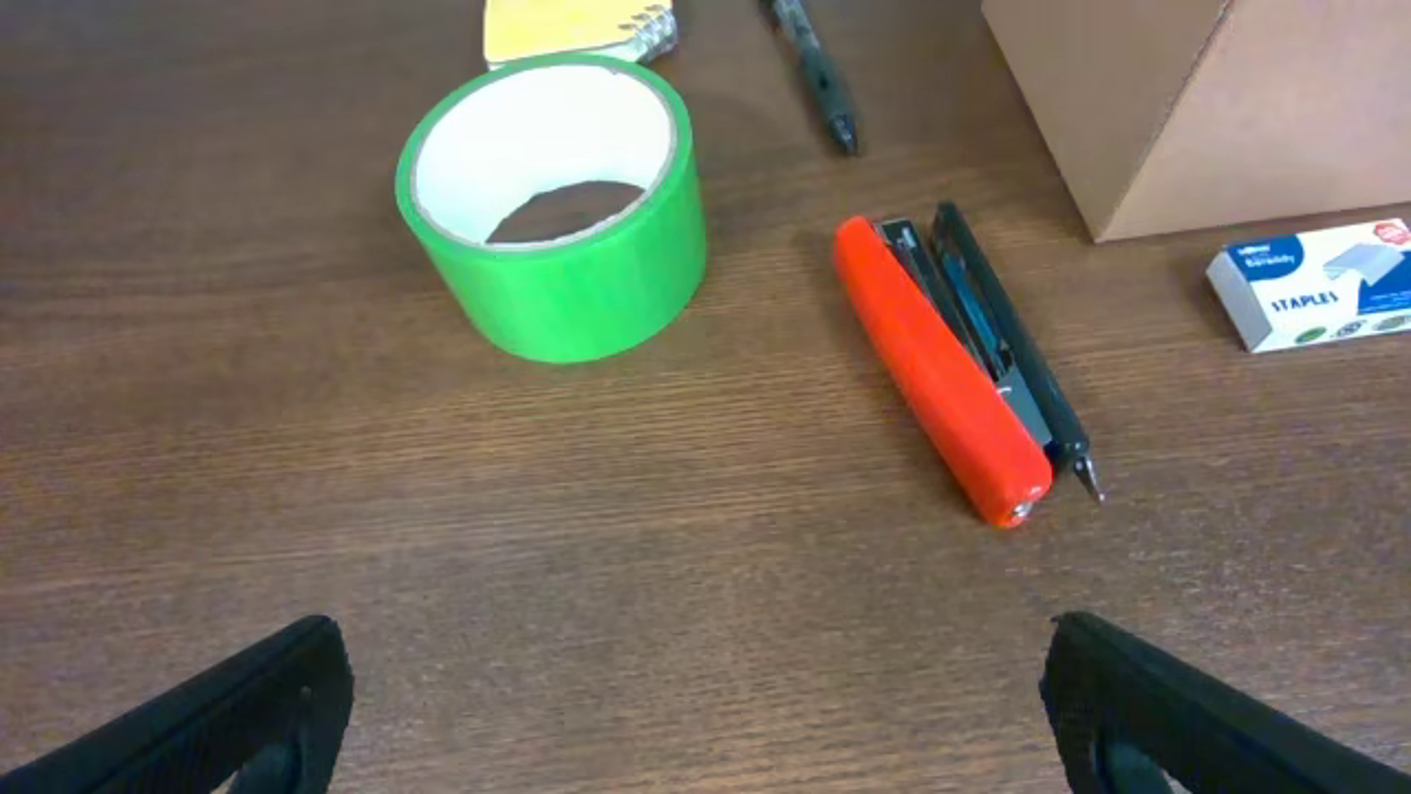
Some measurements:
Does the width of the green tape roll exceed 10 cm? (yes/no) no
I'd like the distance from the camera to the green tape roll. The depth is 24.6 cm.
